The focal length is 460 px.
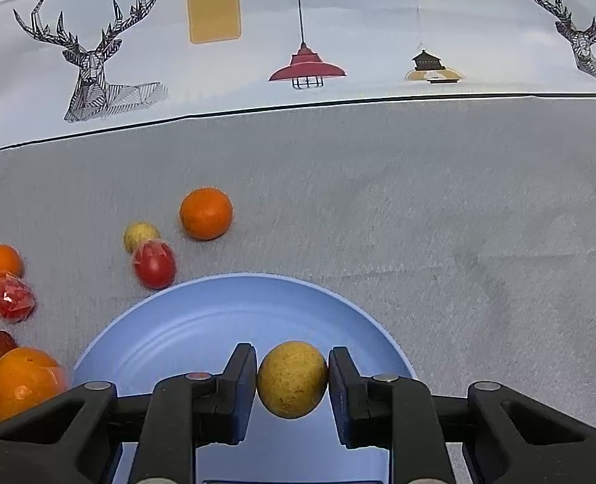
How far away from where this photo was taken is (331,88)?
46.2 cm

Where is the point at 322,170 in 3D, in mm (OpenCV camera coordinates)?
(20, -59, 378)

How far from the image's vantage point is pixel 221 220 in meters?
0.33

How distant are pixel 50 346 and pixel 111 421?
0.794 ft

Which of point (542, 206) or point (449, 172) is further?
point (449, 172)

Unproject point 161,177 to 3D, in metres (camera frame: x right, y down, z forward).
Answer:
(-0.119, -0.057, 0.388)

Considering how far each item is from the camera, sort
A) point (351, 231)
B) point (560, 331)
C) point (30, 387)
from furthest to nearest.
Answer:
point (351, 231)
point (560, 331)
point (30, 387)

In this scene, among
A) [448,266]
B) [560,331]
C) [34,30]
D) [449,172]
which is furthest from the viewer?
[34,30]

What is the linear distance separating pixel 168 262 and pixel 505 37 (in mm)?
472

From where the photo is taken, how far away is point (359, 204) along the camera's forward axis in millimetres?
349

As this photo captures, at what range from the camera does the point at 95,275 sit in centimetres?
32.2

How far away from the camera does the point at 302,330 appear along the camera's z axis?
0.27 m

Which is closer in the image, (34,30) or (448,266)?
(448,266)

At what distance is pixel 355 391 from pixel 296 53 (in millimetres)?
462

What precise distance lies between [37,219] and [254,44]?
0.30 meters

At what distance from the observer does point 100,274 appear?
0.32 metres

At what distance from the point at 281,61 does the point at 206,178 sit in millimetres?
193

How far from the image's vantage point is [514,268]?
11.73 inches

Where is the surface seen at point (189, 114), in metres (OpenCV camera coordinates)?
(-0.110, -0.130, 0.450)

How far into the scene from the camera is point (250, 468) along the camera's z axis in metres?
0.22

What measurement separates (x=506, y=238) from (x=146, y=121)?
14.10 inches

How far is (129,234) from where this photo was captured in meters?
0.33

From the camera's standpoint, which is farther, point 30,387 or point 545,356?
point 545,356
